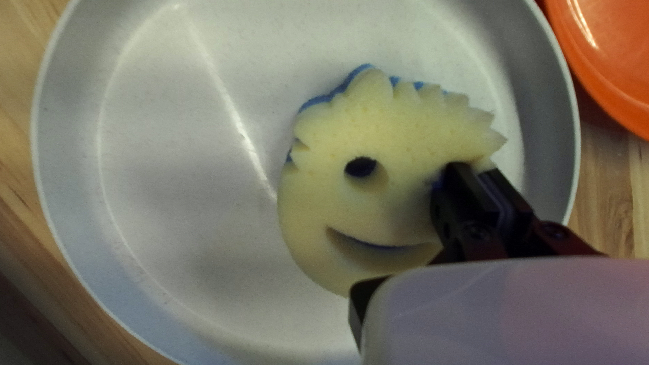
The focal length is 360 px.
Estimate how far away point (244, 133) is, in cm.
17.8
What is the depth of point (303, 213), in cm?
15.6
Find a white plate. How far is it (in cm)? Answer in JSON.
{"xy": [179, 79], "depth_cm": 16.6}
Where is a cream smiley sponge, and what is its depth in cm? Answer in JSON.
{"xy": [382, 131], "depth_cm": 14.0}
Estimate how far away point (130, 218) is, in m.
0.19
